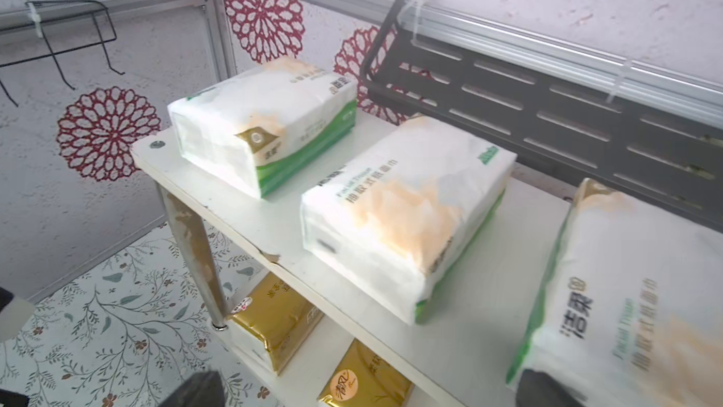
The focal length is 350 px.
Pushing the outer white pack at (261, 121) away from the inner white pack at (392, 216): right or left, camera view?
left

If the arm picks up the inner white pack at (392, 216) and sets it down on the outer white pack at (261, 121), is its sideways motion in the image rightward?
no

